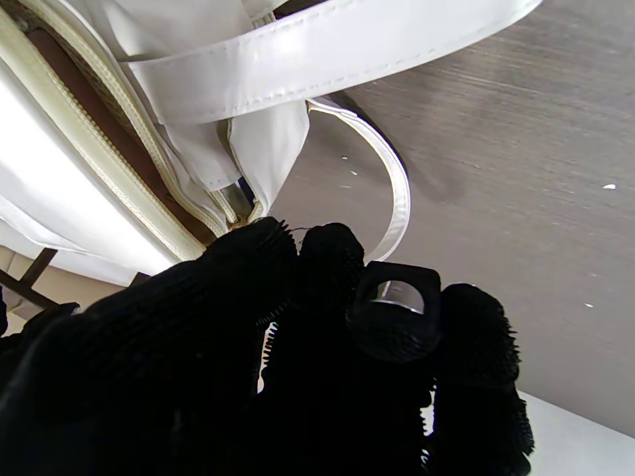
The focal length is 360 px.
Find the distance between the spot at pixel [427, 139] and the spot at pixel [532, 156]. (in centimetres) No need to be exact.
about 4 cm
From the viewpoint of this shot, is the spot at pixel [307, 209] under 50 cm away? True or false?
true
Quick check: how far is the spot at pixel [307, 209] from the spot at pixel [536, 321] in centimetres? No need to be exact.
about 21 cm
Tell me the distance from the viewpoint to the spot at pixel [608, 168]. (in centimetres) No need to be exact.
about 17 cm
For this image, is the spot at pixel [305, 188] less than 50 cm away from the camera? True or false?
true
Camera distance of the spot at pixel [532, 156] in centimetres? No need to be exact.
about 17 cm
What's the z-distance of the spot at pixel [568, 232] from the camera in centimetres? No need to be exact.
about 21 cm
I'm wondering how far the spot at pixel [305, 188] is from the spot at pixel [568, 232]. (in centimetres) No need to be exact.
about 16 cm
